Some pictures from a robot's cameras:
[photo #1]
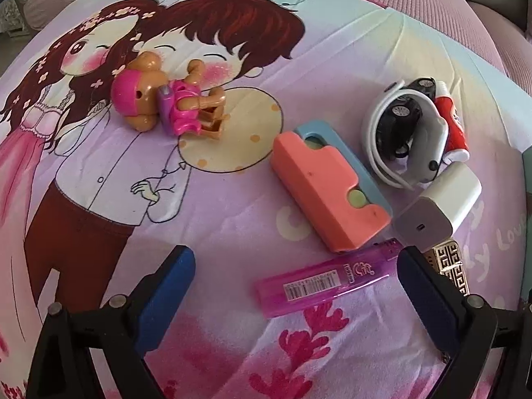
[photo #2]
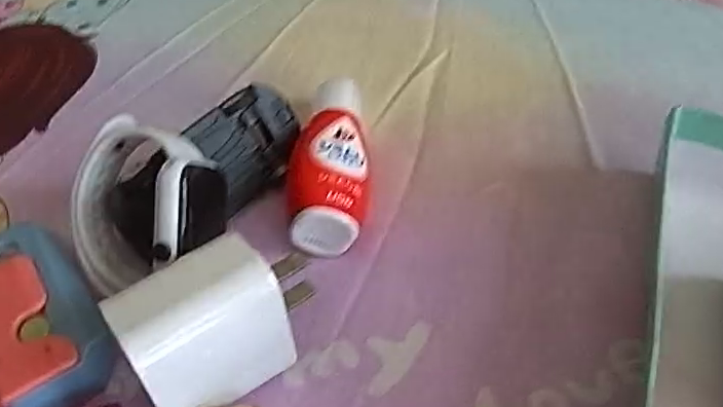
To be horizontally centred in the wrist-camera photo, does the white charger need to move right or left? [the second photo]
right
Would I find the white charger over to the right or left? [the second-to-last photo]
right
